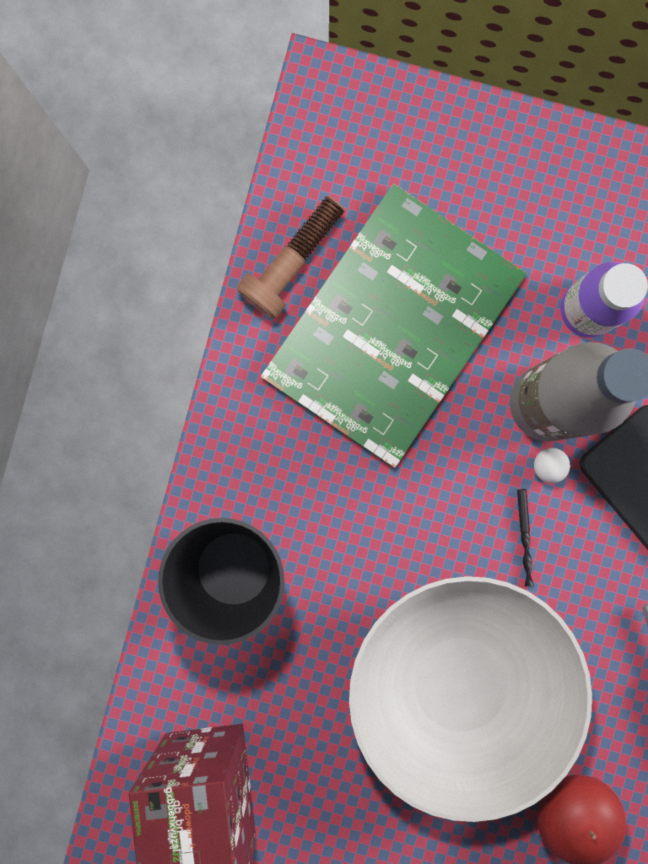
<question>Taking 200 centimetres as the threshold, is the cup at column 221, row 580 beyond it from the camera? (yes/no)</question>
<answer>No</answer>
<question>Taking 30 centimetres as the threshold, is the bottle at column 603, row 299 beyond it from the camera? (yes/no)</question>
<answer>Yes</answer>
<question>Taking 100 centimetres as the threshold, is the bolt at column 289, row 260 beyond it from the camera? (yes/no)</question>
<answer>No</answer>
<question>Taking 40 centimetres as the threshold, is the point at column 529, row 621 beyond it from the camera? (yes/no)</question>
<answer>Yes</answer>
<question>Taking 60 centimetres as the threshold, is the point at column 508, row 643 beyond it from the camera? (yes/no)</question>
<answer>Yes</answer>
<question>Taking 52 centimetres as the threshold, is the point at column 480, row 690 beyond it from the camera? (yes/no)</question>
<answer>Yes</answer>
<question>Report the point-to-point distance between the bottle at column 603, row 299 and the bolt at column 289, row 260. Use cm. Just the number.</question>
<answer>23.2</answer>
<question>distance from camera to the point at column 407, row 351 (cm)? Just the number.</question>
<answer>85.2</answer>
